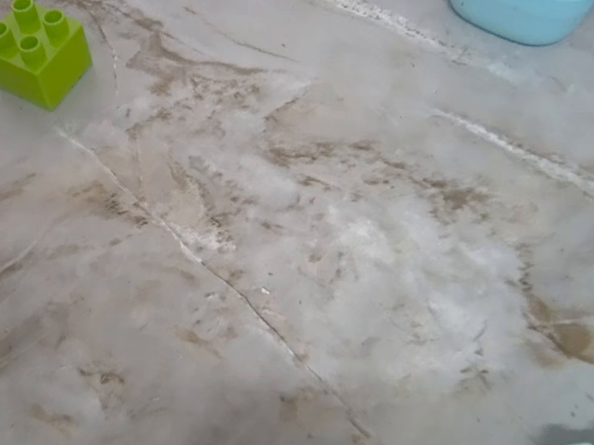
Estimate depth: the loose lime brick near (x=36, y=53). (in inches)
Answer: 7.8 inches
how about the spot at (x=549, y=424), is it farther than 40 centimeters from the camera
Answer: No
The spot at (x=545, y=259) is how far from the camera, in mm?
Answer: 202 millimeters
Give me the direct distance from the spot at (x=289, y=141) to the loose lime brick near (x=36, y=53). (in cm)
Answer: 10.7 centimeters
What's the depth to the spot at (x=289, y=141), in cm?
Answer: 21.8 centimeters
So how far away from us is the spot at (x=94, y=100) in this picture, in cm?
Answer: 21.9 centimeters
